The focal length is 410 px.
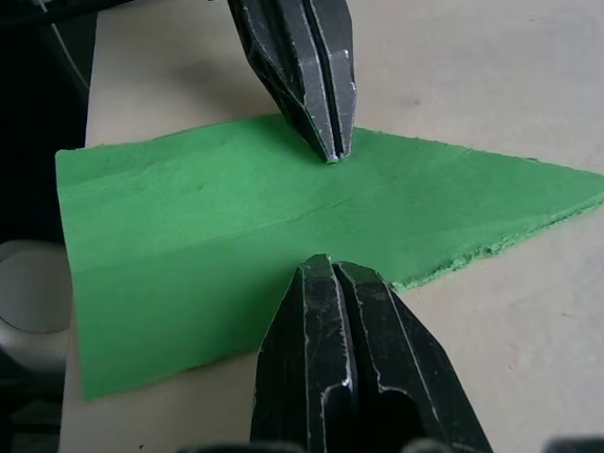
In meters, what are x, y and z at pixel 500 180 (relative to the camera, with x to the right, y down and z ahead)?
(0.056, -0.013, 0.115)

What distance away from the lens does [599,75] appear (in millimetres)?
137

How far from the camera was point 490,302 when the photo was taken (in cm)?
9.8

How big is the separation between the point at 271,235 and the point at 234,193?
0.062 feet

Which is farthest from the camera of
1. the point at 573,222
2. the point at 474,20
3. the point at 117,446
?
the point at 474,20

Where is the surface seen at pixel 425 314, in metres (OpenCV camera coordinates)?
(0.030, 0.021, 0.098)

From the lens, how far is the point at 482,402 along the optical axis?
0.286 ft

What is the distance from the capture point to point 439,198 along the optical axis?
11.5 cm

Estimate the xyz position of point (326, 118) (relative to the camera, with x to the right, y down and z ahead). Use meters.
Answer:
(0.007, -0.031, 0.118)

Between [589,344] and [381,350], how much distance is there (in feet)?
0.20

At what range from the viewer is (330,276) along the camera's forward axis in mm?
77

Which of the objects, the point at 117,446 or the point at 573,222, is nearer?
the point at 117,446

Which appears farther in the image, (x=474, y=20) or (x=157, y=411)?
(x=474, y=20)

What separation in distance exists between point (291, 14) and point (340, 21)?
1.5cm

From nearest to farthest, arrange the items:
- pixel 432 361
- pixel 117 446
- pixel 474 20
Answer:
pixel 432 361 → pixel 117 446 → pixel 474 20

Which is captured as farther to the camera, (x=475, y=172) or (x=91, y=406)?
(x=475, y=172)

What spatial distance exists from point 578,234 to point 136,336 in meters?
0.11

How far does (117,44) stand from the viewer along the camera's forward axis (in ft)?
0.57

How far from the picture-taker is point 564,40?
0.15m

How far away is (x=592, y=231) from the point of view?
0.344 ft

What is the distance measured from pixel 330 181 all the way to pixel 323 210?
0.01 meters

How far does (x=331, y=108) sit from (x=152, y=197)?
5.9cm

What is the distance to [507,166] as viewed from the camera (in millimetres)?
117
